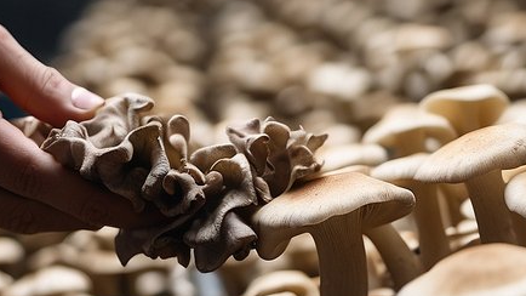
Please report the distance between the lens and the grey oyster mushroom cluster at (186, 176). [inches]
~20.0 inches.
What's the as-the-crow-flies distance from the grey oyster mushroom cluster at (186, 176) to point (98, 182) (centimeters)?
~3.6 centimeters.
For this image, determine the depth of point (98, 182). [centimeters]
~52.0 centimeters.
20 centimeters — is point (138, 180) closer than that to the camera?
No.
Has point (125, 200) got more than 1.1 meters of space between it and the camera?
No.
